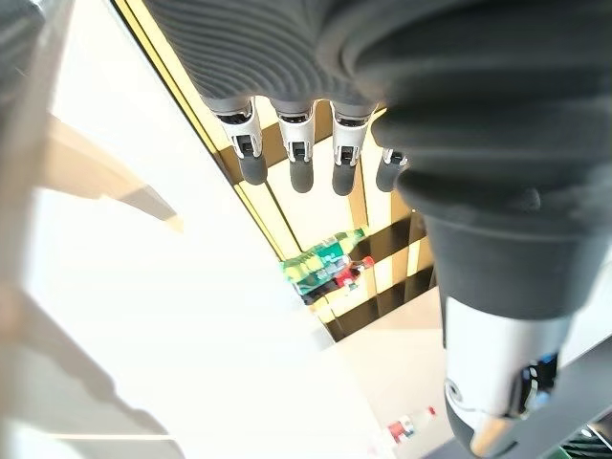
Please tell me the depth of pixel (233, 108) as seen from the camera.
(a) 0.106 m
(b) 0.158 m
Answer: a
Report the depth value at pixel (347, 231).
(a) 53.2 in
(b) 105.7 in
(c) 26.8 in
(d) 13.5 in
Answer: c
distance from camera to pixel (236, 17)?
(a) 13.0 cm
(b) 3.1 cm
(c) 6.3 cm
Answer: c
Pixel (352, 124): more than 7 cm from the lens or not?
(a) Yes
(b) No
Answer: a
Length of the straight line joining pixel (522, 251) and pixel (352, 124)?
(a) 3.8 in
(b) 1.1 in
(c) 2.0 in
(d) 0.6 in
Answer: a
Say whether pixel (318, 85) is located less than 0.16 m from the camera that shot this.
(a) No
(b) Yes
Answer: b
